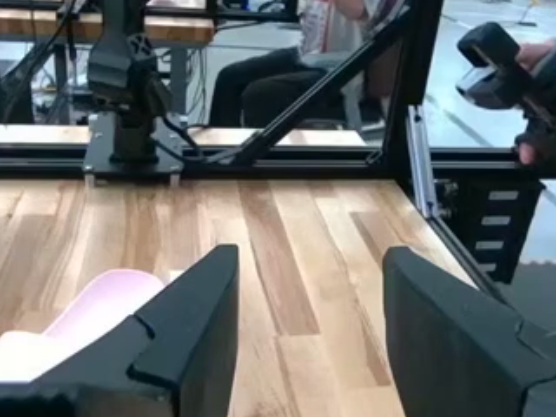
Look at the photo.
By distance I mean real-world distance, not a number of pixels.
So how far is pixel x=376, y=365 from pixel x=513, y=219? Approximately 49.9 centimeters.
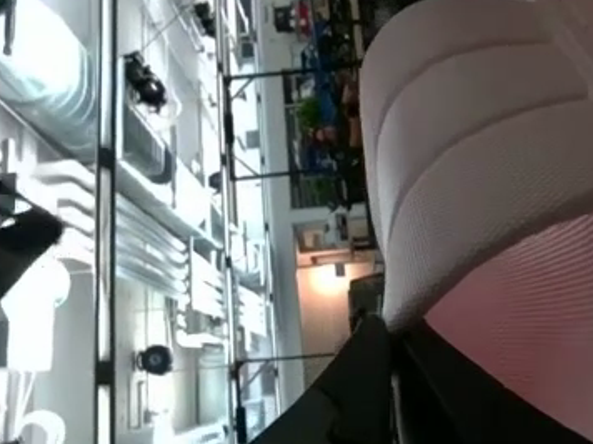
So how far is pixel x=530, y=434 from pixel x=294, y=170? Approximately 464.4 centimeters.
